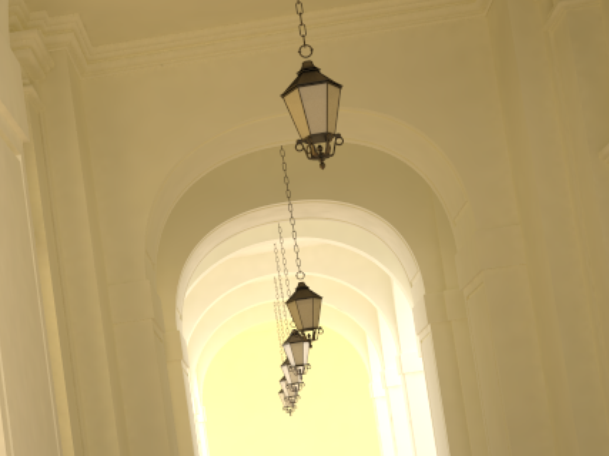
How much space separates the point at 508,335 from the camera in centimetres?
1356

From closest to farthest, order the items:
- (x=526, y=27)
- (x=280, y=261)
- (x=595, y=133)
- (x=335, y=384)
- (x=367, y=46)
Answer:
1. (x=595, y=133)
2. (x=526, y=27)
3. (x=367, y=46)
4. (x=280, y=261)
5. (x=335, y=384)

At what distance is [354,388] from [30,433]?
34.9 metres

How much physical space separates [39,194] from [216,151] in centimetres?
315

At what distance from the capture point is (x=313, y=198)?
60.5ft

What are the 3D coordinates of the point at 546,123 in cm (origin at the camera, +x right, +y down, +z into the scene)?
(238, -100, 1299)

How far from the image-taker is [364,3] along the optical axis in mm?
14045

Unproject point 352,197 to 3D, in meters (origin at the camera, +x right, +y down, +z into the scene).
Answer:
(0.68, -0.42, 18.45)

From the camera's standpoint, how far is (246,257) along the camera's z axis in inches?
1080

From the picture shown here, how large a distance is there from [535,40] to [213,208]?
257 inches

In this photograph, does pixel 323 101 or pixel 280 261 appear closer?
pixel 323 101

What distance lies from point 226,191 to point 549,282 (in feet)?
22.3

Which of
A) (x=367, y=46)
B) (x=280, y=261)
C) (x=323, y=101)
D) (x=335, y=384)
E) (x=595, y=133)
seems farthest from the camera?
(x=335, y=384)

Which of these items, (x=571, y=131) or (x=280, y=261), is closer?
(x=571, y=131)

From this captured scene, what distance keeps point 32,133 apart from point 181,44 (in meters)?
2.53

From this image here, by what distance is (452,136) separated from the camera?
13987 millimetres

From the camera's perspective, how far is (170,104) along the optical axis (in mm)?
13983

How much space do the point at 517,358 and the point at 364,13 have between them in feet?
13.3

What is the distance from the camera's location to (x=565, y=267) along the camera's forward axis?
12.7m

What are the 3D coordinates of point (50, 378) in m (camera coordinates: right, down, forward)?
(-1.29, 0.76, 6.23)

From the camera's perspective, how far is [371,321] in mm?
31089

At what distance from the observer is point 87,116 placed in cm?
1394

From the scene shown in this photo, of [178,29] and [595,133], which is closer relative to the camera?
[595,133]
